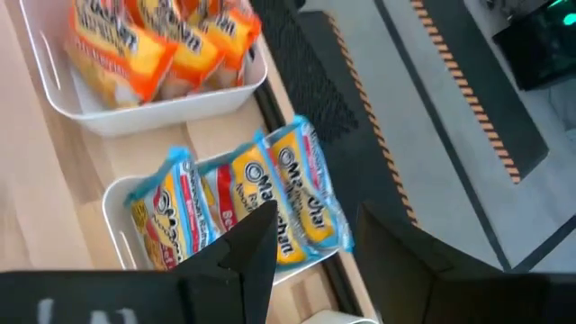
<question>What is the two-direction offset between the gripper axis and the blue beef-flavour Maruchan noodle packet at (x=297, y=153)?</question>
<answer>left by 0.7 centimetres, down by 3.3 centimetres</answer>
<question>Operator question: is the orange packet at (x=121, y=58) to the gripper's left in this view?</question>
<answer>yes</answer>
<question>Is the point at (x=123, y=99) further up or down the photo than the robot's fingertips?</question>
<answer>up</answer>
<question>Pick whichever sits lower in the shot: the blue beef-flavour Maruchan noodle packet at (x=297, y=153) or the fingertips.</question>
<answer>the fingertips</answer>
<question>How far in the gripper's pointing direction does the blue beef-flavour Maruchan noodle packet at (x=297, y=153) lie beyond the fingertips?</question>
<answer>~17.0 centimetres</answer>
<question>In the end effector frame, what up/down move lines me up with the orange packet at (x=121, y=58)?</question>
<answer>up by 5.4 centimetres</answer>
